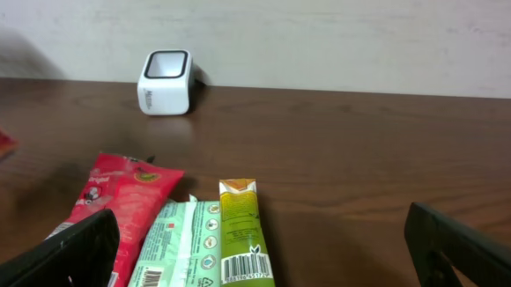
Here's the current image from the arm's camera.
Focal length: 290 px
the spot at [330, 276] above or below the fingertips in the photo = below
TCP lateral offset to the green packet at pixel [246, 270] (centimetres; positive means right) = -0.7
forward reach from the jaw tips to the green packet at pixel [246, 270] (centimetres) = 6.7
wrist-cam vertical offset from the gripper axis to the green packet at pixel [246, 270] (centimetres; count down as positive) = 10.2
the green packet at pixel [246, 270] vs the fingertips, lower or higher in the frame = lower
